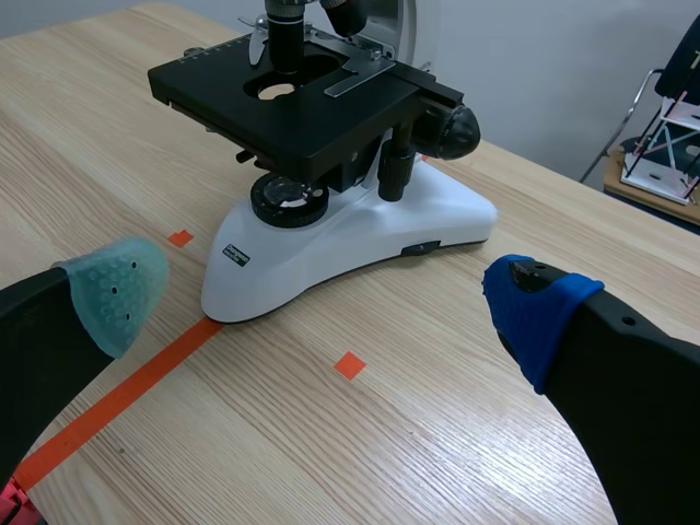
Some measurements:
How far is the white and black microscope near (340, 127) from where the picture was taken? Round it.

25 centimeters

